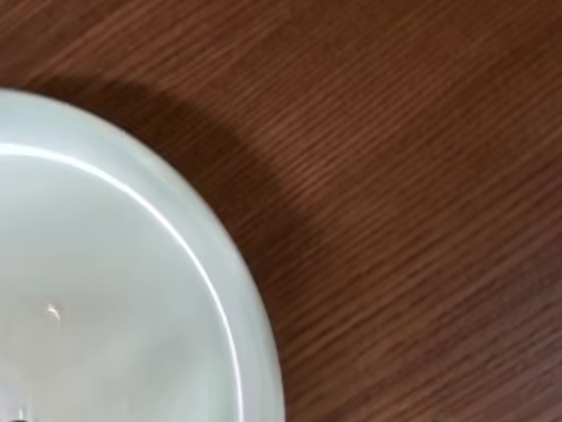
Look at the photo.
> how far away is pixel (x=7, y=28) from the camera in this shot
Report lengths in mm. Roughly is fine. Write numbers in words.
one hundred eighty-two millimetres
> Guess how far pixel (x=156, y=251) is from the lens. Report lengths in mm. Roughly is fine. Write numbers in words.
one hundred fifty-six millimetres
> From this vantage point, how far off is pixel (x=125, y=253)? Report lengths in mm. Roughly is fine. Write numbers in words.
one hundred sixty millimetres
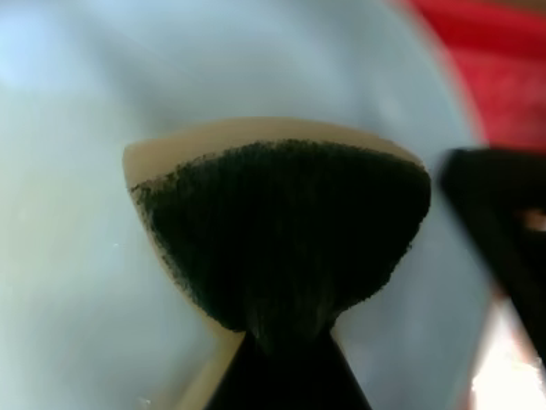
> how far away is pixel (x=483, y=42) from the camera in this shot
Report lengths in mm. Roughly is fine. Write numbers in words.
one hundred sixty-eight millimetres
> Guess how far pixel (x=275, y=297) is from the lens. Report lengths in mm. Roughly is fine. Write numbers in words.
seventy-six millimetres
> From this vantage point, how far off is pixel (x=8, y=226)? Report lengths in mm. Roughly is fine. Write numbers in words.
ninety-seven millimetres
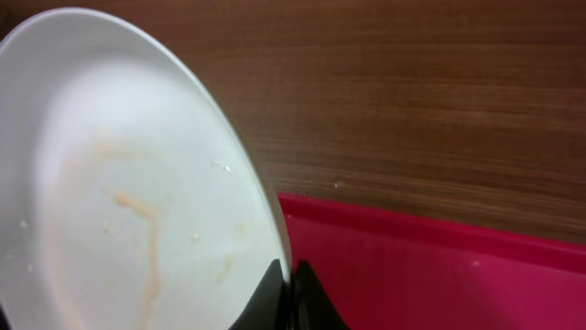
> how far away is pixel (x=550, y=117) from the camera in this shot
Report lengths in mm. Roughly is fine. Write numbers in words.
two hundred twenty-seven millimetres
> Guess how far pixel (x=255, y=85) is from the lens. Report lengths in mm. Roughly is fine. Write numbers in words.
three hundred twenty-three millimetres
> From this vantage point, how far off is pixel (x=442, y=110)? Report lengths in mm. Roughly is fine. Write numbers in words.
two hundred fifty-three millimetres
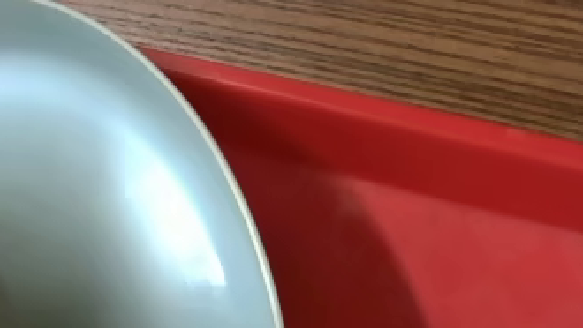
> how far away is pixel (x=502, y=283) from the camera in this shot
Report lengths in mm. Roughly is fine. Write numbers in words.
one hundred nineteen millimetres
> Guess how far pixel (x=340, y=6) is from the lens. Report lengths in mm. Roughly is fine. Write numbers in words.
one hundred forty-two millimetres
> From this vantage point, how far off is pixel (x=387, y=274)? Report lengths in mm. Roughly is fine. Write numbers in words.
one hundred twenty-five millimetres
